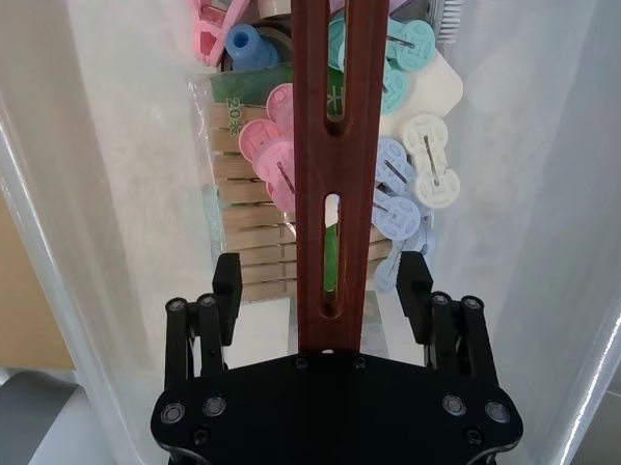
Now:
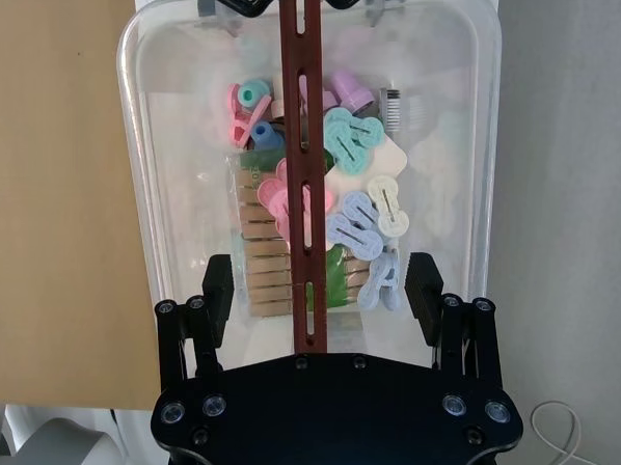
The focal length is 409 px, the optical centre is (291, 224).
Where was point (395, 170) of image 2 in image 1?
[445, 106]
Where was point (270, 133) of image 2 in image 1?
[256, 44]
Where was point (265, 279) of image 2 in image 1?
[252, 256]
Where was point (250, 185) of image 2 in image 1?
[228, 126]
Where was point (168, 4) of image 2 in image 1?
out of view
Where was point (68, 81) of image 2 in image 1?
out of view
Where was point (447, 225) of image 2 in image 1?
[505, 184]
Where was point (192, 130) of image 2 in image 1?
[133, 36]
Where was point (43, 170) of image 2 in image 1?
out of view
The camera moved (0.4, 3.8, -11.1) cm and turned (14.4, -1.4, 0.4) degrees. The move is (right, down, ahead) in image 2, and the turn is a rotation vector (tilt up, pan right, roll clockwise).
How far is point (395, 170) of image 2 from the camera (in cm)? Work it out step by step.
In image 1: (445, 106)
Lens distortion: small
Without the rotation = (445, 106) rotated by (-14.4, 1.4, -0.4) degrees = (450, 210)
Disparity in x = 450 - 395 = 55 px
Pixels from centre = 450 - 291 = 159 px
Depth = (focal length * move right - pixels from centre * move ahead) / disparity = (409 * 0.4 - 159 * (-11.1)) / 55 = (163.6 - (-1764.9)) / 55 = 1928.5 / 55 = 35.1 cm
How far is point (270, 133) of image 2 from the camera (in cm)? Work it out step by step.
In image 1: (256, 44)
Lens distortion: small
Without the rotation = (256, 44) rotated by (-14.4, 1.4, -0.4) degrees = (267, 157)
Disparity in y = 157 - 133 = 24 px
Pixels from centre = 157 - 224 = -67 px
Depth = (focal length * move down - pixels from centre * move ahead) / disparity = (409 * 3.8 - (-67) * (-11.1)) / 24 = (1554.2 - 743.7) / 24 = 810.5 / 24 = 33.8 cm
